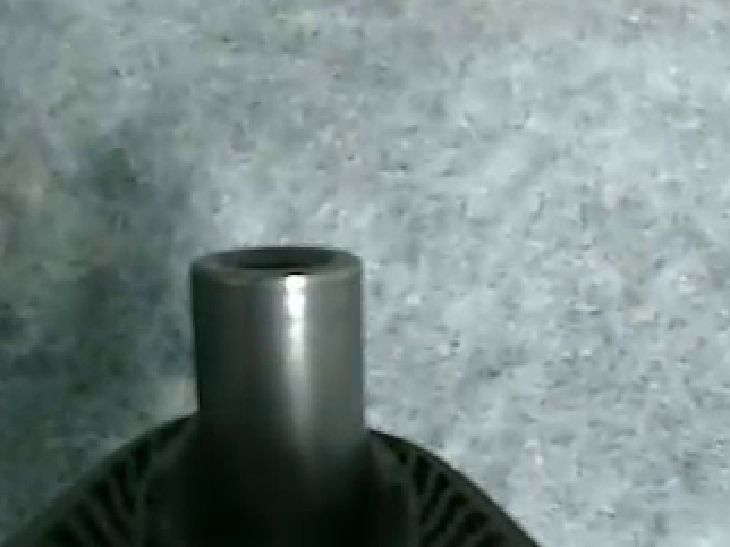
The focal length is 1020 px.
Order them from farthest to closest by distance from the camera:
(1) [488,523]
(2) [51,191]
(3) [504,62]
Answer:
(3) [504,62], (2) [51,191], (1) [488,523]

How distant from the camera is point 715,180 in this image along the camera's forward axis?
0.627 feet

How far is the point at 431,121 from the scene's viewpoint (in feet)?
0.59

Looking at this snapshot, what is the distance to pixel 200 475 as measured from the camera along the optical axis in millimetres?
118

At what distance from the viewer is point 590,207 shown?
0.603 feet

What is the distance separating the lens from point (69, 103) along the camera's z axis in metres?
0.17

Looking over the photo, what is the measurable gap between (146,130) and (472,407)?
0.232 feet

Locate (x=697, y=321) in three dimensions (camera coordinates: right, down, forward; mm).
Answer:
(59, 8, 183)

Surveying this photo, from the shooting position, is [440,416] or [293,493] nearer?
[293,493]

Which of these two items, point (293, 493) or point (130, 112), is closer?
point (293, 493)

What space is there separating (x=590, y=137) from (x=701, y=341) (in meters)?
0.04

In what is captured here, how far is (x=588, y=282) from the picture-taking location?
18.0 cm

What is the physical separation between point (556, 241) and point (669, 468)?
0.04 meters

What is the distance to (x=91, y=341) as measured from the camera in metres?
0.16

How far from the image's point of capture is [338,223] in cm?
17.2

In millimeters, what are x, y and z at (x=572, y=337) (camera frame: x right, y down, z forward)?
(36, 11, 177)
